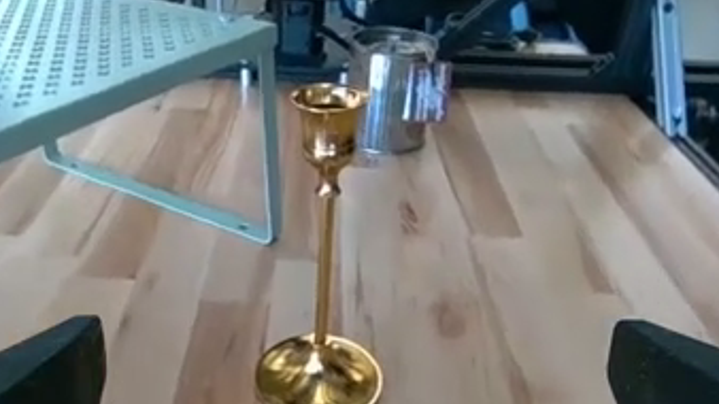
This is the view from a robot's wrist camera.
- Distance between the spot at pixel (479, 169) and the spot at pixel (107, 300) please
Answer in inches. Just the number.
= 13.2
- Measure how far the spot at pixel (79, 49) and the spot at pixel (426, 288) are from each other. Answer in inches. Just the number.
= 9.9
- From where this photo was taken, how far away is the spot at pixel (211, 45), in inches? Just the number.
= 14.4
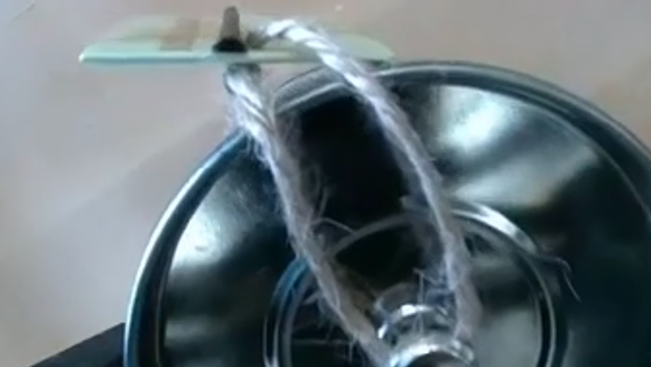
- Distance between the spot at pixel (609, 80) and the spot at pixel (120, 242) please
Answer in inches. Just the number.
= 5.3
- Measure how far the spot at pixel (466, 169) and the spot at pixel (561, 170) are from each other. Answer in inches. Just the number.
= 0.5
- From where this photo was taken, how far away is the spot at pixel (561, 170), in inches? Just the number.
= 3.5
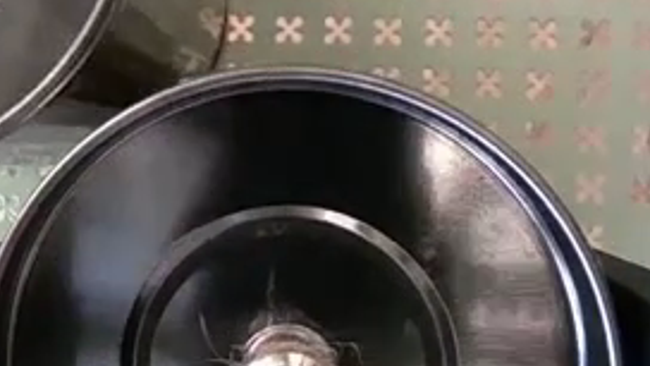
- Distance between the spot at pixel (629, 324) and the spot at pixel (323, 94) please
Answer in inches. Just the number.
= 1.8
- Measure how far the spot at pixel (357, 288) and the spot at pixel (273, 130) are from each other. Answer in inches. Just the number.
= 0.9
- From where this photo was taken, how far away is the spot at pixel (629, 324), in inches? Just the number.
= 3.8
